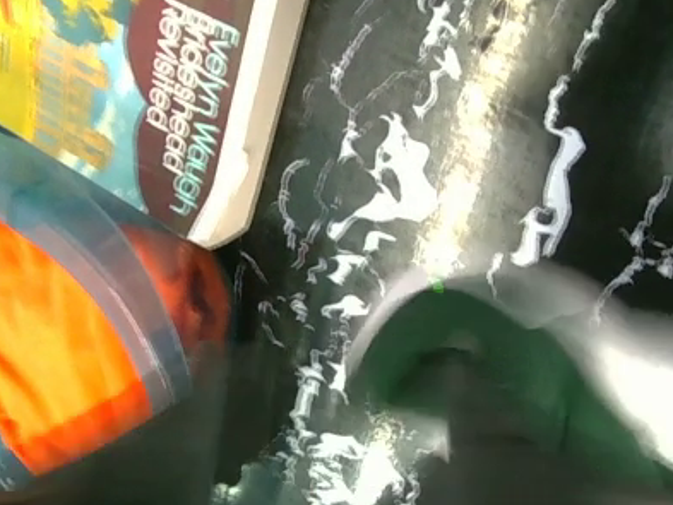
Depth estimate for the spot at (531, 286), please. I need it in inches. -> Estimated at 9.5 inches.
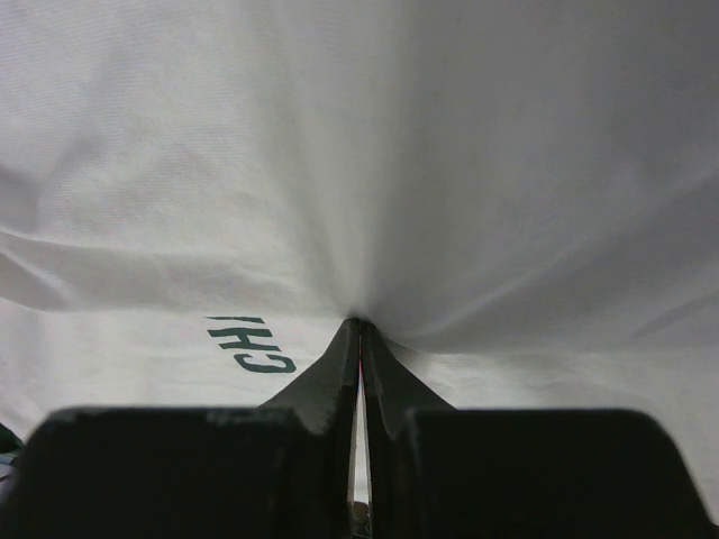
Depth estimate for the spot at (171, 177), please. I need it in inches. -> Estimated at 4.8 inches.
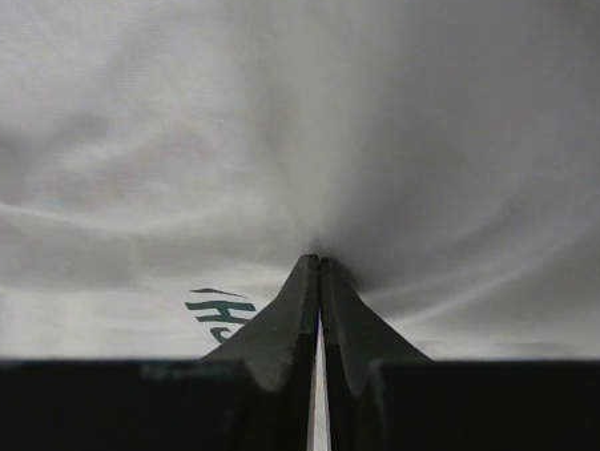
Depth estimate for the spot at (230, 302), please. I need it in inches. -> Estimated at 7.6 inches.
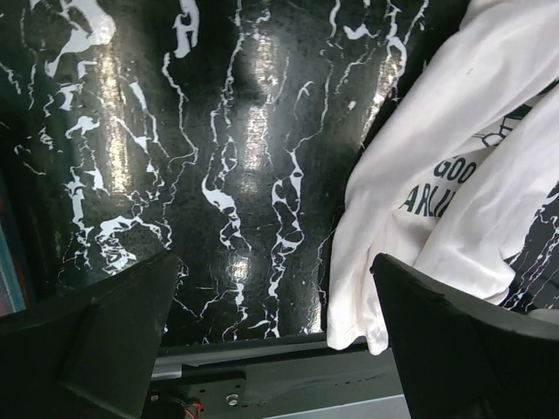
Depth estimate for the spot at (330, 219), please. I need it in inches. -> Estimated at 11.9 inches.
